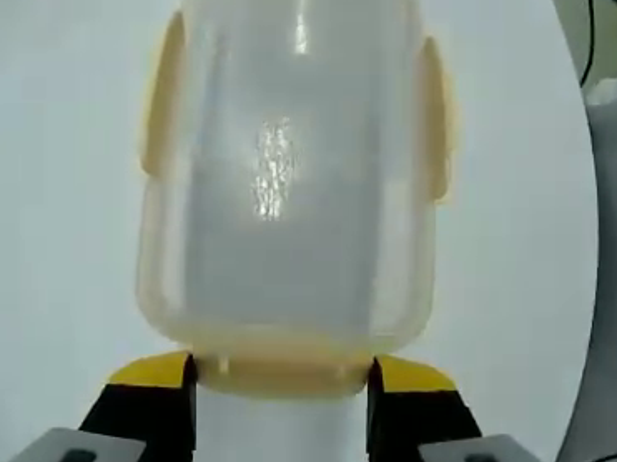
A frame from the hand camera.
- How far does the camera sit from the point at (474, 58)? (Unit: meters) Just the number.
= 0.226
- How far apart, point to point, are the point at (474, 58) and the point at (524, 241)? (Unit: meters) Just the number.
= 0.142
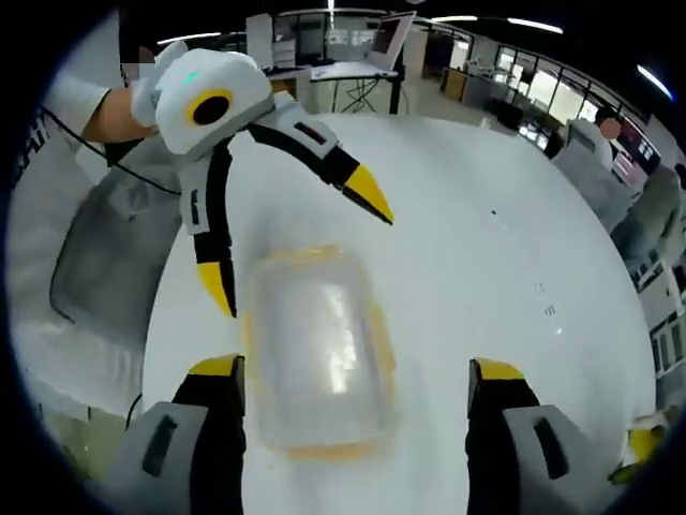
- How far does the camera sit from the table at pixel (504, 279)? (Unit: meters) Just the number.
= 0.281
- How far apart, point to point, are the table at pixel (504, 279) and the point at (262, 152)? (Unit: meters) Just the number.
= 0.556
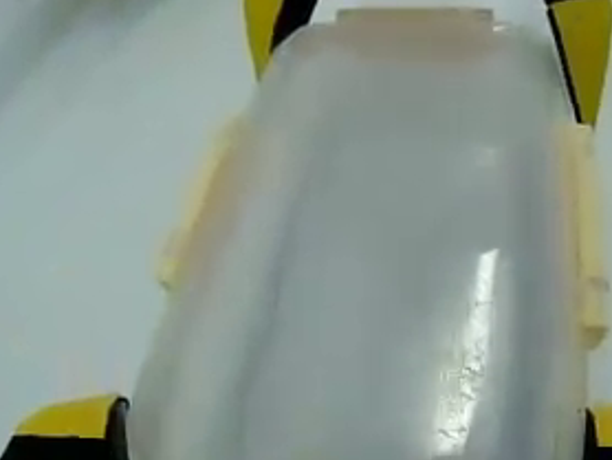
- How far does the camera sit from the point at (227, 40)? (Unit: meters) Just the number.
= 0.316
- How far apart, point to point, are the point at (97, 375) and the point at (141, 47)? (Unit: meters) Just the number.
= 0.265
